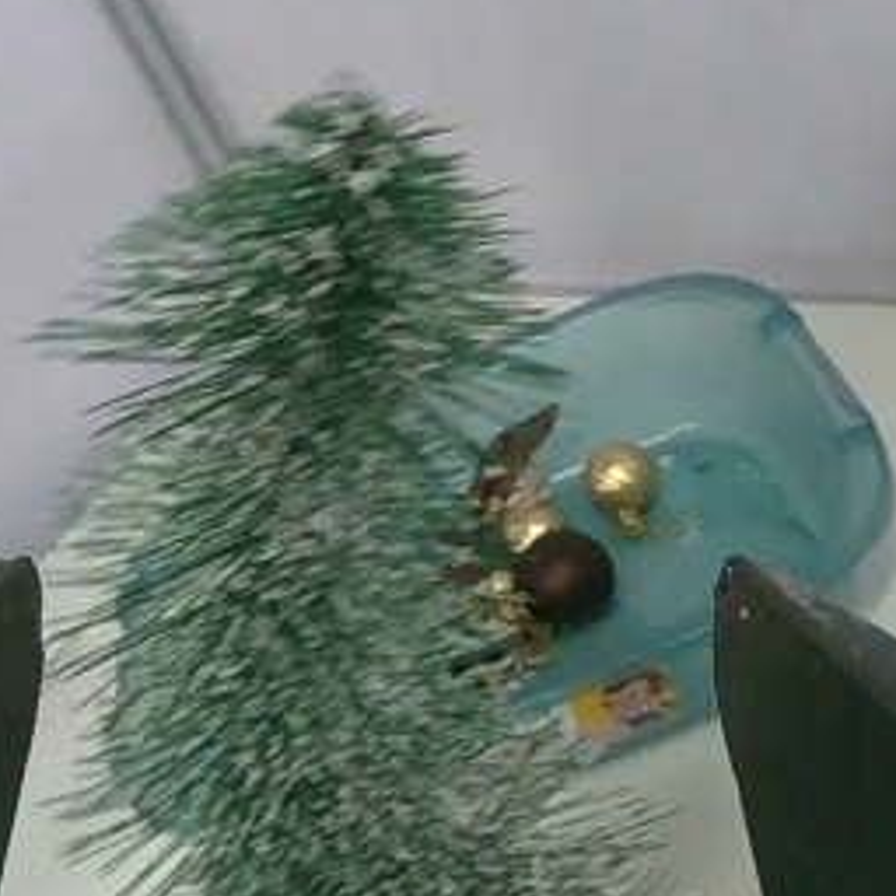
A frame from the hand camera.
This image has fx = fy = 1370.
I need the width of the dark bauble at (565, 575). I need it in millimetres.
43
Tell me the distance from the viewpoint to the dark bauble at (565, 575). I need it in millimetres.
642
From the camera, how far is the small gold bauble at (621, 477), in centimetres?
69.2
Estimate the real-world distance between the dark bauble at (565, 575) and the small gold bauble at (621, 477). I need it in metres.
0.075
